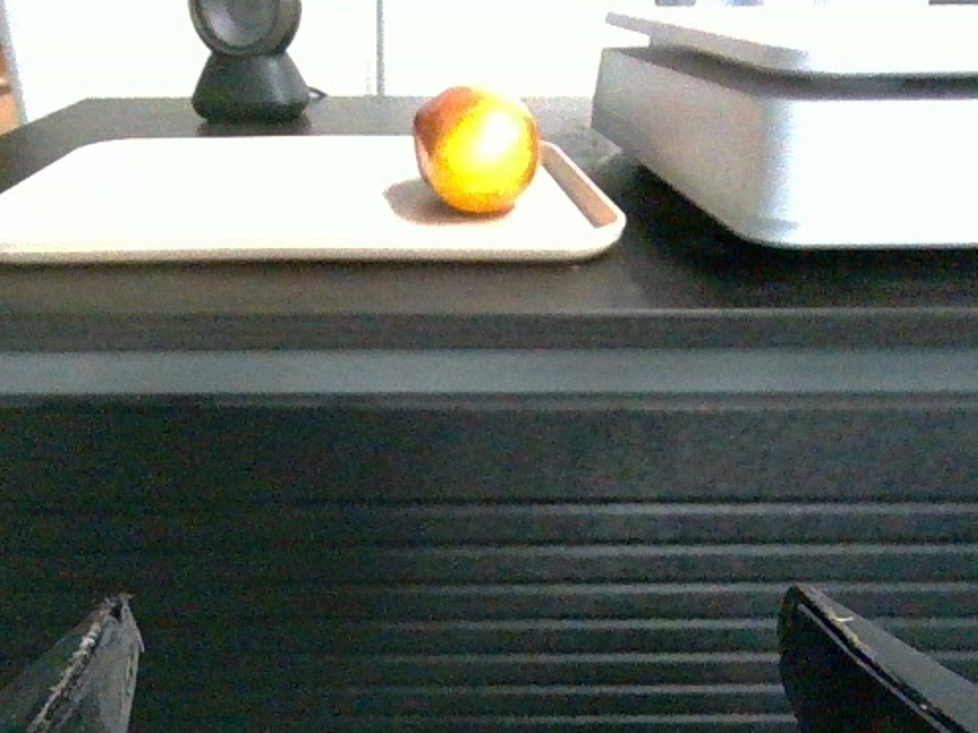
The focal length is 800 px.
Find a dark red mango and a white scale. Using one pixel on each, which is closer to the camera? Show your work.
Dark red mango: at (474, 148), depth ≈ 38.2 cm
White scale: at (799, 133), depth ≈ 29.6 cm
Compare the depths: 29.6 < 38.2
Answer: white scale
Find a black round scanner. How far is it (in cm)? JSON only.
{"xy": [247, 30], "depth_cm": 65.9}
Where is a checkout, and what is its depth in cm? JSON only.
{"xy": [365, 525], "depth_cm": 34.4}
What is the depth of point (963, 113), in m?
0.29
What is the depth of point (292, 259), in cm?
35.8
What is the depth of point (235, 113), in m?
0.68
